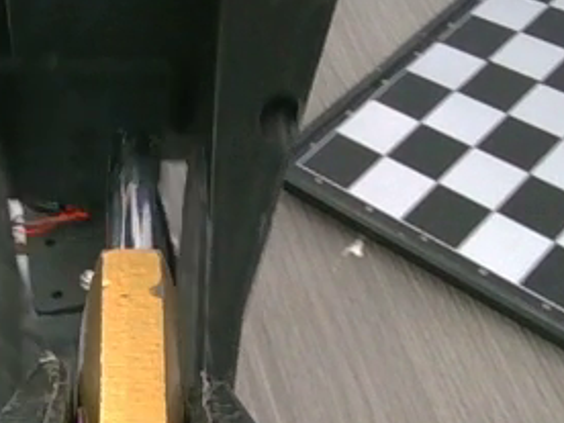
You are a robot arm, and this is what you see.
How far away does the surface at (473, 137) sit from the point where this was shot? Looks like 53.7 cm.
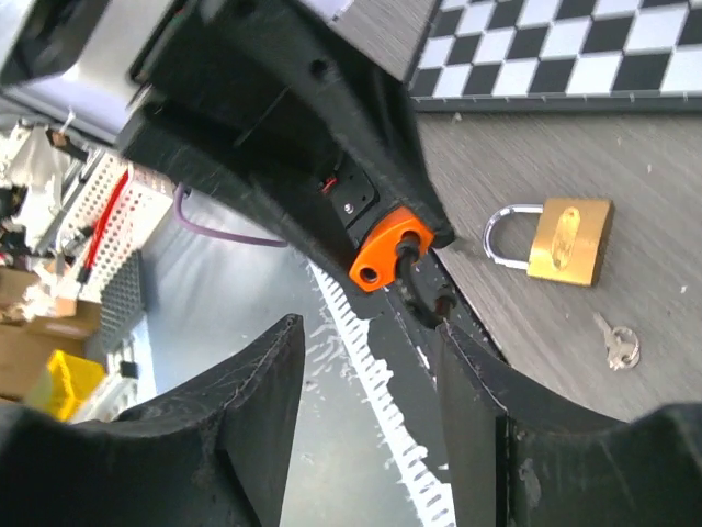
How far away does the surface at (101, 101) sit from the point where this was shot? Looks like 73.2 cm.
